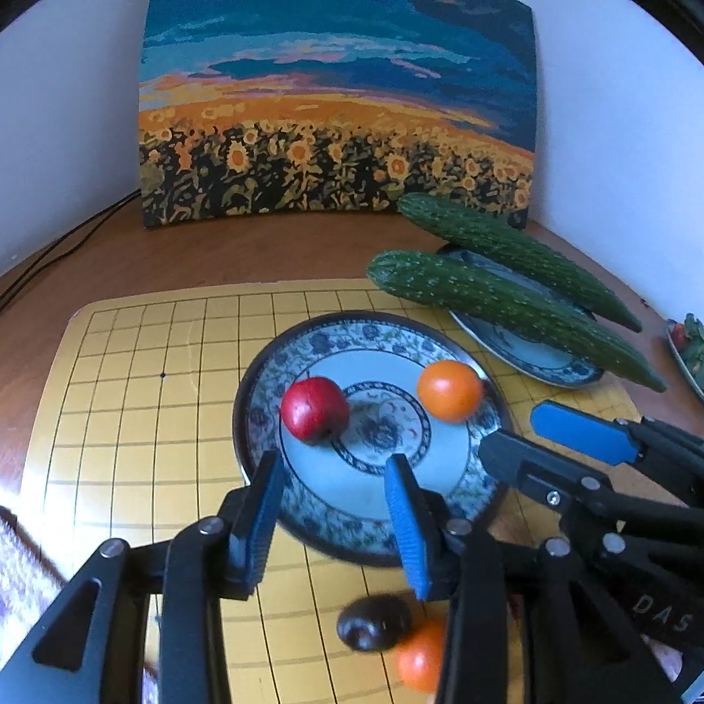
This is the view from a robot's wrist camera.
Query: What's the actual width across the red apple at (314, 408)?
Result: Approximately 0.030 m
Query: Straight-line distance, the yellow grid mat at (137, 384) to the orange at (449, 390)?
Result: Approximately 0.173 m
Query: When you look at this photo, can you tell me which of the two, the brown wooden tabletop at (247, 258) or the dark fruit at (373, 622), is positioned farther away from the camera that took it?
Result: The brown wooden tabletop
